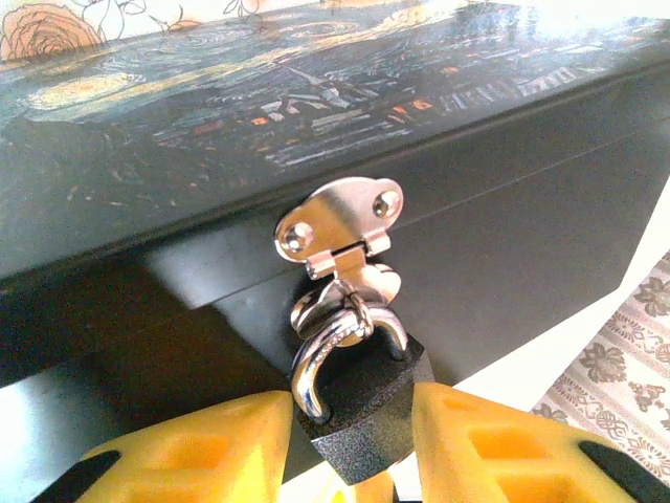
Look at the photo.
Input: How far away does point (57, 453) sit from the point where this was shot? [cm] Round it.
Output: Estimated at 7 centimetres.
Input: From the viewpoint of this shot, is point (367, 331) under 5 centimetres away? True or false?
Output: false
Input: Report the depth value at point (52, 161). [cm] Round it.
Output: Roughly 8 centimetres from the viewpoint.
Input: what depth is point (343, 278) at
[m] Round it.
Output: The camera is 0.07 metres from point (343, 278).
